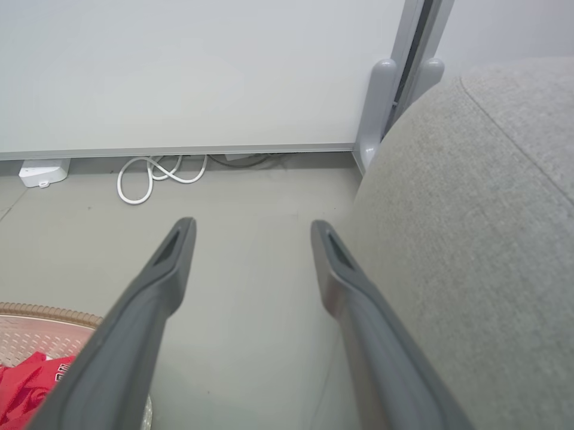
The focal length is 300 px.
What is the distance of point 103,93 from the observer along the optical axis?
19.08 inches

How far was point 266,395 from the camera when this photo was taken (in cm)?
36.6

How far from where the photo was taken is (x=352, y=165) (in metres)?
0.683

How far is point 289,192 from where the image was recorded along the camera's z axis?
61.6cm

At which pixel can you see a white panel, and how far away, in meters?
(144, 71), 0.466 meters

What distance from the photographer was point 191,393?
0.360 metres

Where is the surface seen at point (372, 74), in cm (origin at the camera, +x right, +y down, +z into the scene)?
(14.3, -23.8, 50.4)

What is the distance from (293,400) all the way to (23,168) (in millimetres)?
727

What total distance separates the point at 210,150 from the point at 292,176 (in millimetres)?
185

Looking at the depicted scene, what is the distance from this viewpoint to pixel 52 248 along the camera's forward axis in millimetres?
489

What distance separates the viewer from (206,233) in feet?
1.749

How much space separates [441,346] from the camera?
6.64 inches

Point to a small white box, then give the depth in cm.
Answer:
(44, 174), 59.1 cm

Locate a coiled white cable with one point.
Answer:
(156,174)

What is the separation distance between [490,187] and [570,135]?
4.5 centimetres

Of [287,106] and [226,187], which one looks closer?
[287,106]

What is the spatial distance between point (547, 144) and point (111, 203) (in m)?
0.647

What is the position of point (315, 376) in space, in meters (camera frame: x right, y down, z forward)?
(0.037, 0.210, 0.386)

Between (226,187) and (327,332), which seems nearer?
(327,332)

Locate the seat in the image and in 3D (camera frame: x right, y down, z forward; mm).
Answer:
[503, 239], at (103, 12, 149)

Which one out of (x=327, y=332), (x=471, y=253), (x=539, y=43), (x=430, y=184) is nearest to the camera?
(x=471, y=253)
